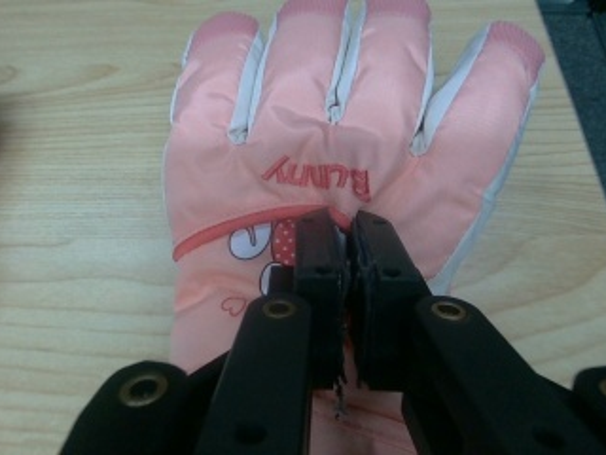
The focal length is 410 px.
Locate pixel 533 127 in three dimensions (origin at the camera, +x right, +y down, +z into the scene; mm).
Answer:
(107, -46, 192)

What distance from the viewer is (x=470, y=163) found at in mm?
126

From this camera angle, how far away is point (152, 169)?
0.18m

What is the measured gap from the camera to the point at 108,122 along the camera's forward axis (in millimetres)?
193

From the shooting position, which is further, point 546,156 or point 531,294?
point 546,156

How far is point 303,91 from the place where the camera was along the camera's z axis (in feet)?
0.49

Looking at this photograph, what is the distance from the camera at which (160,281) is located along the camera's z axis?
0.531ft

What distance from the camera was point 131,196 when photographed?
17.7 centimetres

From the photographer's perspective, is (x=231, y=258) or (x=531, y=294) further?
(x=531, y=294)

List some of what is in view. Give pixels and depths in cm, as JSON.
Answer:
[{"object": "pink glove", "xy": [324, 143], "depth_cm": 13.9}]

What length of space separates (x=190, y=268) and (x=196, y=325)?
0.02 metres

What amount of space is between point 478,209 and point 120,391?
0.355 ft

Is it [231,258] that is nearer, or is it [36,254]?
[231,258]

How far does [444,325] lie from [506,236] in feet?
0.39

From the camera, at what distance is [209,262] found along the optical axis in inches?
5.04

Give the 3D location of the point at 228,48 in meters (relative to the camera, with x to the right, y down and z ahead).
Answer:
(-0.030, -0.071, 0.162)

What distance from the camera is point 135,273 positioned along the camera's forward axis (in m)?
0.16

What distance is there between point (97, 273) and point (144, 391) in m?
0.12
